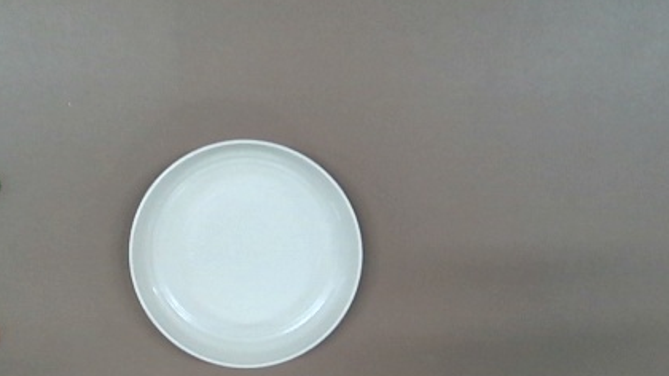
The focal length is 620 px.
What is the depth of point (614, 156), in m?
0.53
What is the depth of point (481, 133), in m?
0.53
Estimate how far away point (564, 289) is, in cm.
55.6
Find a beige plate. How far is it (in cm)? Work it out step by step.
Location: (246, 252)
Edges: (128, 254), (362, 254)
Size in the image = 362 - 128 = 234 px
Actual size: about 20.0 cm
Distance from the camera = focal length * actual size / size in the image = 620 * 20.0 / 234 = 53.0 cm
